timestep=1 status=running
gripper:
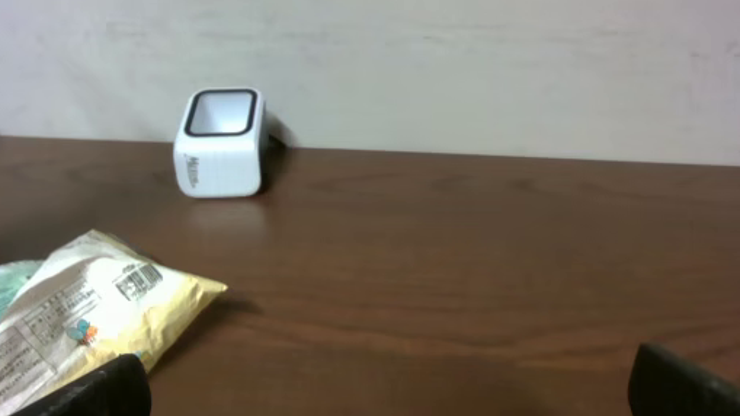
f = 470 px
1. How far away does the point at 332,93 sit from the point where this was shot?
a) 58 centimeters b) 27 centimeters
a
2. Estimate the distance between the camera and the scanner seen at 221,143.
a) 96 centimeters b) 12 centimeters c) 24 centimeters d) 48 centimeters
d
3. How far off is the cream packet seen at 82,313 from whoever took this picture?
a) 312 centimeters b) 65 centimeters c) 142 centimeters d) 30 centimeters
d
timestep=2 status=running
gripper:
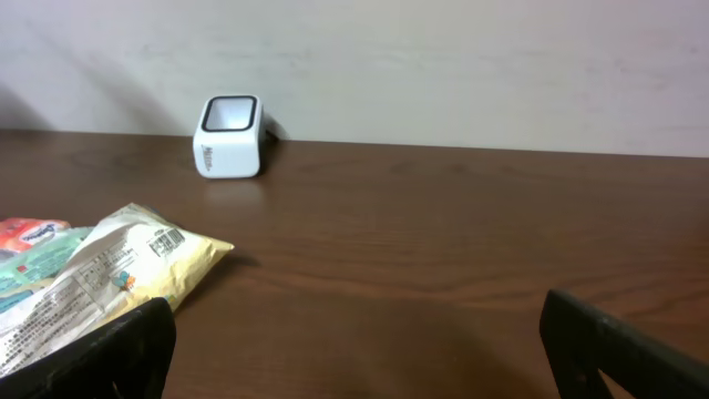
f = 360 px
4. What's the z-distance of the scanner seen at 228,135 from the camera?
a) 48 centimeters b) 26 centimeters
a
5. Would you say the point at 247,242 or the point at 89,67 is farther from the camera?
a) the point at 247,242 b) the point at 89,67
b
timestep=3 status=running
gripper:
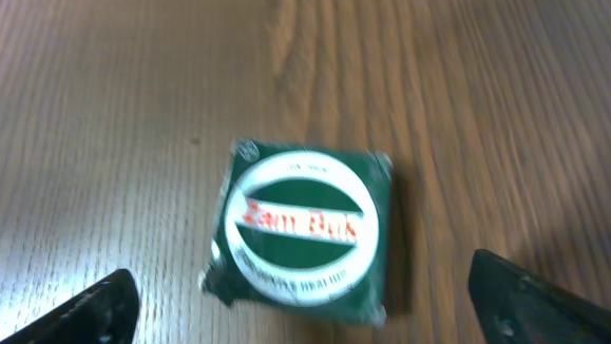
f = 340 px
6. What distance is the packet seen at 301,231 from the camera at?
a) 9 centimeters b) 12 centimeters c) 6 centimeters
b
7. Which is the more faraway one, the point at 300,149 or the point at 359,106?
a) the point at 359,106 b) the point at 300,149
a
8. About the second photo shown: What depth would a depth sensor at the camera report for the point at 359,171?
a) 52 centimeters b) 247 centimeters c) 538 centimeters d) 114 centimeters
a
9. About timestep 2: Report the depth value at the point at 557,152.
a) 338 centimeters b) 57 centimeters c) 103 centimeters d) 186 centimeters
b
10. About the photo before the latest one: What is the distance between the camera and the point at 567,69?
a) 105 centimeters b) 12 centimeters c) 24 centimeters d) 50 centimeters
d
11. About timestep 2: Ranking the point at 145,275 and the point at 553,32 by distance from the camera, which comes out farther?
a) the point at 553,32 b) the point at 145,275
a
